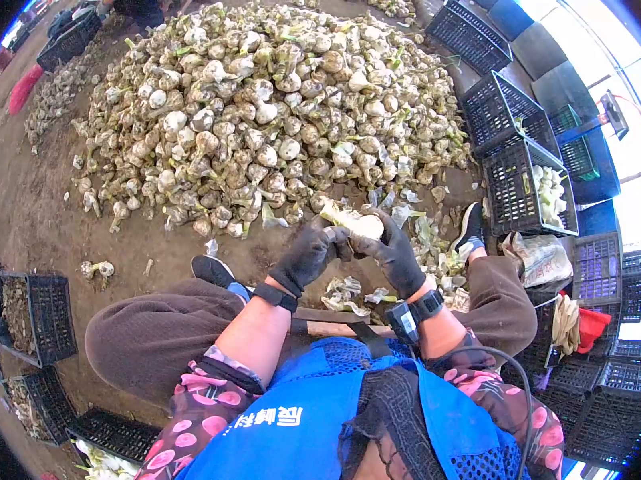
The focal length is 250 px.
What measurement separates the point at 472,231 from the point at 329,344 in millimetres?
681

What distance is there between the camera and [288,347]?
0.36 metres

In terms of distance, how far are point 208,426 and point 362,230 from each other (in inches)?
13.10

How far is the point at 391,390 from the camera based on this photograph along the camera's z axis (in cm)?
16.4

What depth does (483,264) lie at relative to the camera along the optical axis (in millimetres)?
590

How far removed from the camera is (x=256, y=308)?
1.058ft

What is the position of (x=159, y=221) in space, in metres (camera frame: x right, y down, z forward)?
(-0.473, -0.054, 0.609)

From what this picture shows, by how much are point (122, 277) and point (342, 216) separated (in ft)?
2.17

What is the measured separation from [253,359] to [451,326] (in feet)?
0.98

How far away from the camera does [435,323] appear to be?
335 mm

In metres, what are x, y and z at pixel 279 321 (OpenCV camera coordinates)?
(-0.058, 0.115, 0.332)

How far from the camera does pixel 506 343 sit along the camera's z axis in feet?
1.20

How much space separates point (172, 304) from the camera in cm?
32.4

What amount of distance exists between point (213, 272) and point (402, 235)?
0.47 meters

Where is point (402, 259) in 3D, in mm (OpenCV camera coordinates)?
(122, 29, 354)

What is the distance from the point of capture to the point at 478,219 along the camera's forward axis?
760 millimetres

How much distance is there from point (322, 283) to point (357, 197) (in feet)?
0.88

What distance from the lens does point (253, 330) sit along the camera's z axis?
0.31 metres
